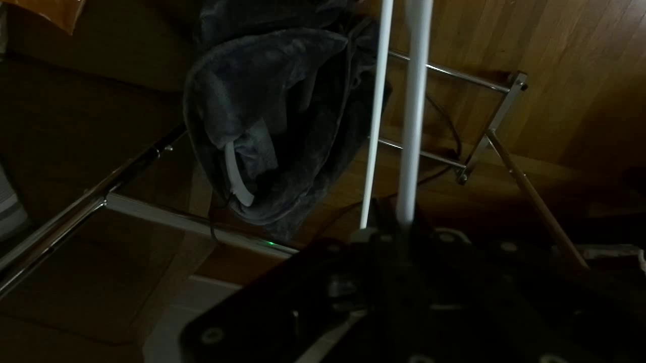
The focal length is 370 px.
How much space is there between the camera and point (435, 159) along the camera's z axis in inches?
45.49

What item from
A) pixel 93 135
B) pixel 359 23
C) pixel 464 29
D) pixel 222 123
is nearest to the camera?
pixel 222 123

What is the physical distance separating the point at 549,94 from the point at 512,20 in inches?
10.34

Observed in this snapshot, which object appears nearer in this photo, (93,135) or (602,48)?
(93,135)

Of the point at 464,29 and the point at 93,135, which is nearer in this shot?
the point at 93,135

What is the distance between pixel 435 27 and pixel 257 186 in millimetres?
798

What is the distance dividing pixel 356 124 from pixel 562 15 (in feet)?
2.107

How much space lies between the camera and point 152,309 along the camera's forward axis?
40.10 inches

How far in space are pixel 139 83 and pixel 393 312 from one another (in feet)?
2.653

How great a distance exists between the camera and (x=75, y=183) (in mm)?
910

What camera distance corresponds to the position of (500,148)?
3.246 feet

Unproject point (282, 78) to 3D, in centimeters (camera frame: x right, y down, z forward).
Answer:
(-6.2, -15.2, 54.0)

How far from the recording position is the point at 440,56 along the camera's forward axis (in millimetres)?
1108

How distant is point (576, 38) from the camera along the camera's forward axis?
1046 millimetres

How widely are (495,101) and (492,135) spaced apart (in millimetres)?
165

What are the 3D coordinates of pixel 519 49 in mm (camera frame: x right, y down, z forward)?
(562, -389, 1076)

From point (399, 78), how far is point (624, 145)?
0.754 m

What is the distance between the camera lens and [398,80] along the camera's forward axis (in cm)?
115.7

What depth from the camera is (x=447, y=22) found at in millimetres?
1060

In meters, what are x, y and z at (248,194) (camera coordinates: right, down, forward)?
(-0.111, 0.016, 0.534)

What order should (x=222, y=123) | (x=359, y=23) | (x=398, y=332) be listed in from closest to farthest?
(x=398, y=332) < (x=222, y=123) < (x=359, y=23)

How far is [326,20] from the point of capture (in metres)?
0.868

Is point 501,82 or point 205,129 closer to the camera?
point 205,129
